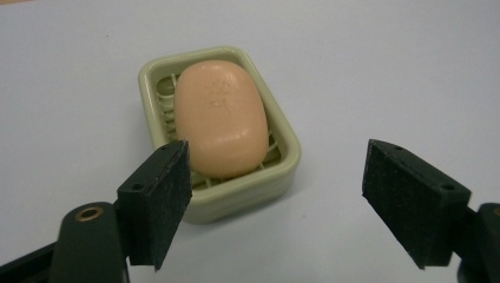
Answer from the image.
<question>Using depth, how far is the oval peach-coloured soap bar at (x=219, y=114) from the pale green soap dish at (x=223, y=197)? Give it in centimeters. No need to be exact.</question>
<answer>Around 5 centimeters, point to point.</answer>
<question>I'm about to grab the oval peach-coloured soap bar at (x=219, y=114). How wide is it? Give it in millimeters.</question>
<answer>I'd estimate 54 millimeters.</answer>
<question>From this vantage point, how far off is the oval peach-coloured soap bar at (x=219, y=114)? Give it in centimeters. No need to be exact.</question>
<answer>Approximately 15 centimeters.</answer>
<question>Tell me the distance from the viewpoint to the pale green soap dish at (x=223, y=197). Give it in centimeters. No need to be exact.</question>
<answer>I'd say 14 centimeters.</answer>
